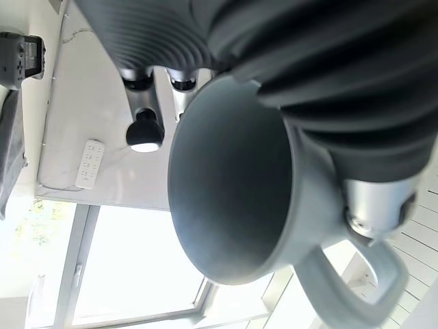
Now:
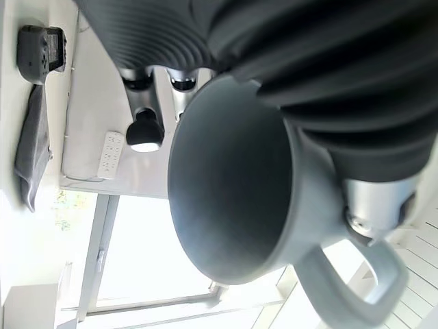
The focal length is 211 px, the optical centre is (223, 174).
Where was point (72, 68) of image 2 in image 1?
[52, 78]
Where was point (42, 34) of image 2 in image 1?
[19, 41]
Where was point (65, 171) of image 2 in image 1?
[41, 180]
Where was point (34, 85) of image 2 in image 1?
[10, 90]
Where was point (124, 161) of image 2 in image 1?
[106, 170]
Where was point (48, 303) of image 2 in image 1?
[17, 317]
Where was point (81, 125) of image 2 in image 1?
[60, 133]
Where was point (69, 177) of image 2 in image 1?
[45, 186]
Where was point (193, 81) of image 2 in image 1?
on the gripper
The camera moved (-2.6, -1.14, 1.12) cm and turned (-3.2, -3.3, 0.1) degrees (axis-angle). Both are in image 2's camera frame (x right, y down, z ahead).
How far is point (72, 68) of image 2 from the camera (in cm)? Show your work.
Same point in image 1: (52, 78)
Lens distortion: small
With the camera's turn undone = (52, 78) rotated by (3.2, 3.3, -0.1) degrees = (67, 68)
Shift in x = 67 - 72 = -5 px, too small to triangulate
Estimated depth ≈ 74.4 cm
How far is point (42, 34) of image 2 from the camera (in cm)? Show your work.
Same point in image 1: (19, 41)
Lens distortion: small
With the camera's turn undone = (19, 41) rotated by (3.2, 3.3, -0.1) degrees = (34, 32)
Shift in x = 34 - 42 = -8 px, too small to triangulate
Estimated depth ≈ 33.3 cm
